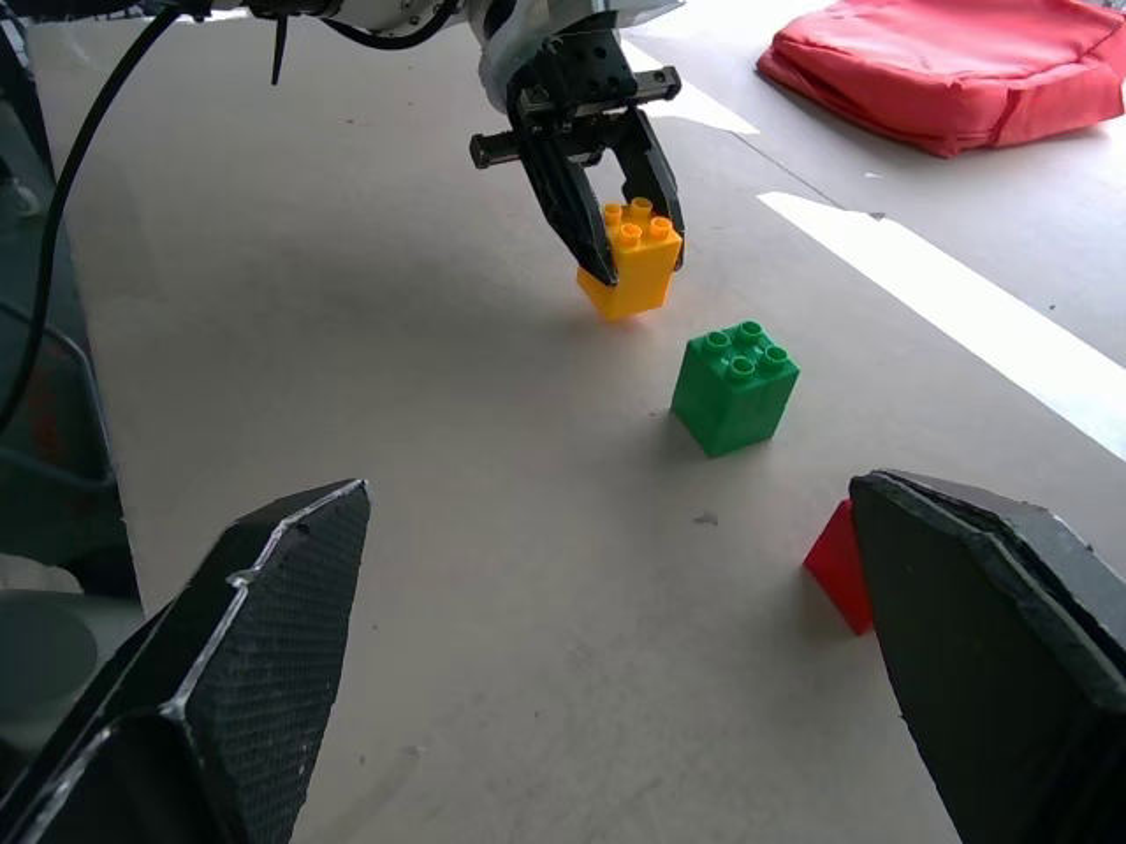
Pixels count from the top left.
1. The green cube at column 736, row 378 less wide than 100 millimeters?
yep
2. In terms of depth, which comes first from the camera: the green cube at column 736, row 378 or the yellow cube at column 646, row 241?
The green cube is closer to the camera.
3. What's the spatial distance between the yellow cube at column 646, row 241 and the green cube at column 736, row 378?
Looks like 3.2 inches.
